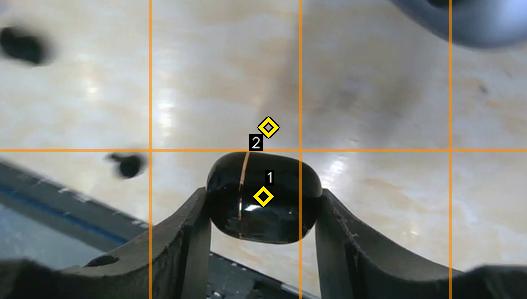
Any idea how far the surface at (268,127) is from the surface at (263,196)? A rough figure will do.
7 centimeters

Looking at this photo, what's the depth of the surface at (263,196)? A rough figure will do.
11 centimeters

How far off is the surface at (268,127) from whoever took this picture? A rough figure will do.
17 centimeters

